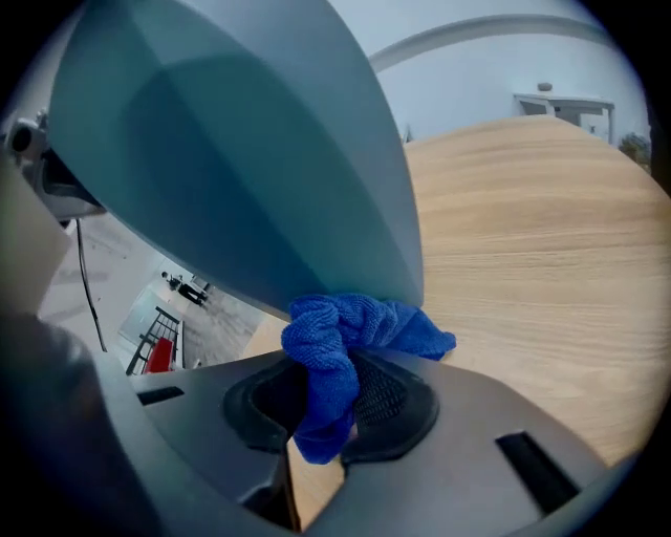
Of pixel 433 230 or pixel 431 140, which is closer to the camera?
pixel 433 230

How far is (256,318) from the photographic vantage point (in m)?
1.930

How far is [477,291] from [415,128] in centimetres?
201.4

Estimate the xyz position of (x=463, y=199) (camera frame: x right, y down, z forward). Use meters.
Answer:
(0.205, -0.104, 0.197)

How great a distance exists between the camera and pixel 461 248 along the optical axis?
0.157m

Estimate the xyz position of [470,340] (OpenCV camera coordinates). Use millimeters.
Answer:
(119, 64, 105)

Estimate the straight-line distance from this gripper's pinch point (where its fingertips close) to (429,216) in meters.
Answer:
0.235

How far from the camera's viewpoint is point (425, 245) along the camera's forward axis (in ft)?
0.633

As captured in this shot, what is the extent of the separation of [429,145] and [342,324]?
0.671 m

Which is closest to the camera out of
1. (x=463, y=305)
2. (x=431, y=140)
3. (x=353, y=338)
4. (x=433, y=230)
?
(x=353, y=338)

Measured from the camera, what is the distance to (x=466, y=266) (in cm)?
14.2

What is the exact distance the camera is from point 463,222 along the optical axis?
0.576 feet

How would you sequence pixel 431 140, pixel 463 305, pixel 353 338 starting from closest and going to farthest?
pixel 353 338
pixel 463 305
pixel 431 140

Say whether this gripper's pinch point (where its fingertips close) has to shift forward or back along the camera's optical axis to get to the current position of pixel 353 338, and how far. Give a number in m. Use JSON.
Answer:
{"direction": "back", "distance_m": 0.019}

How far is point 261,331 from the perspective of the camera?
0.283 metres

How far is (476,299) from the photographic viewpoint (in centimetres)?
11.9

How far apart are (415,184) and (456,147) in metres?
0.224

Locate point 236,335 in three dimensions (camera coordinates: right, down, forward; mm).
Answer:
(-1347, 966, 1927)

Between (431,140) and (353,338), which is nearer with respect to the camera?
(353,338)

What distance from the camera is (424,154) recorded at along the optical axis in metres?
0.398

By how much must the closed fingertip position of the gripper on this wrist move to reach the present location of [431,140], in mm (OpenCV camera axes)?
(389, -542, 356)

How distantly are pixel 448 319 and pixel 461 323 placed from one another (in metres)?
0.013

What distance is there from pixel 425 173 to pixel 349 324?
0.403 m

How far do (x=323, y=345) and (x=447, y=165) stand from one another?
1.443 ft

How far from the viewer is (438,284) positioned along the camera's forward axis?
15.1 cm
